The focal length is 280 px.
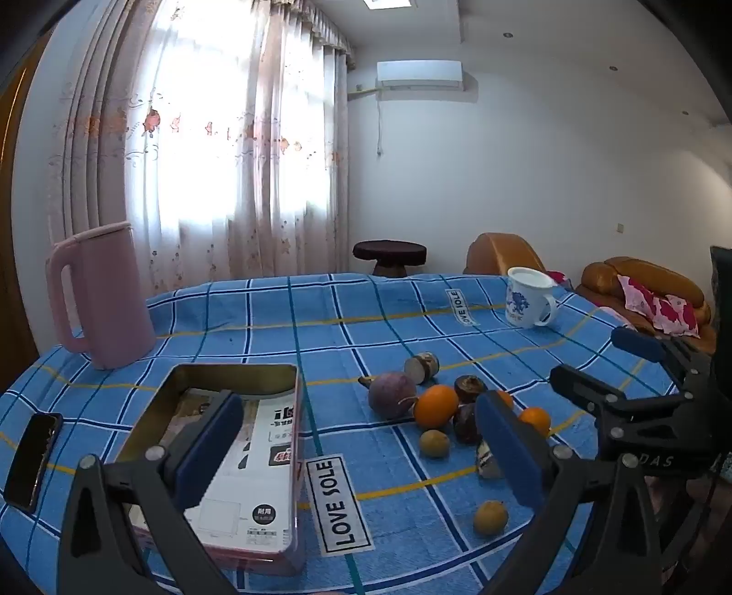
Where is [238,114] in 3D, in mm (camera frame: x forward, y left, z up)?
(1083, 618, 1029)

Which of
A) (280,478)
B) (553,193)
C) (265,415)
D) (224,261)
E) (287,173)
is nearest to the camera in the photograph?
(280,478)

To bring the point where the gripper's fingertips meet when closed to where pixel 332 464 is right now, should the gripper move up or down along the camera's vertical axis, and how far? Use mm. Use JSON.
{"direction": "down", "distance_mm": 97}

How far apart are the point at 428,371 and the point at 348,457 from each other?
5.72 inches

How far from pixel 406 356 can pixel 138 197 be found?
3.584ft

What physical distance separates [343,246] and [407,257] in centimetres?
69.1

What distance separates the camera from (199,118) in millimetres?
887

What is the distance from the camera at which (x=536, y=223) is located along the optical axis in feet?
7.00

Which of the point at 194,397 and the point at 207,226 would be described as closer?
the point at 194,397

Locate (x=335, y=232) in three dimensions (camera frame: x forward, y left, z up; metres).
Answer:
(2.404, 0.202, 0.716)

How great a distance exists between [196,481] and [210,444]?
15mm

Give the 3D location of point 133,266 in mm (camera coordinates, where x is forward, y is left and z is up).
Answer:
(334, 356, 74)

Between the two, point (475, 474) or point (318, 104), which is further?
point (318, 104)

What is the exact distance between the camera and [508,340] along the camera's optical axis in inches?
16.85

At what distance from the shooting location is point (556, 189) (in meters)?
1.95

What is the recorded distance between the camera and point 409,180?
7.824 feet

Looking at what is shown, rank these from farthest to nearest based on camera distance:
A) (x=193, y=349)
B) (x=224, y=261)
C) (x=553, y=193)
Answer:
(x=553, y=193) → (x=224, y=261) → (x=193, y=349)

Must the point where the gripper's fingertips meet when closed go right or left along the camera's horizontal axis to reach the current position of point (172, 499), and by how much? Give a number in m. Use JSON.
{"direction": "left", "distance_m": 0.044}

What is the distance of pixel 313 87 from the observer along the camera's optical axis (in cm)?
165.8

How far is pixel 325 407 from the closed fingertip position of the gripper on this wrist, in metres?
0.17

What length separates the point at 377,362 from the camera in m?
0.37

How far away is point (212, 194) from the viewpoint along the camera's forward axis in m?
1.13

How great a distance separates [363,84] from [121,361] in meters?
2.96

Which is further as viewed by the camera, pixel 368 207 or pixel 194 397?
pixel 368 207

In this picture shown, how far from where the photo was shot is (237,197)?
128.2cm

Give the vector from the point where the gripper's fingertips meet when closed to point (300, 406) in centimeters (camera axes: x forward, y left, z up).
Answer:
(11.5, 5.3, -5.1)

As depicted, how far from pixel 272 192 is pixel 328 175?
81.0 centimetres
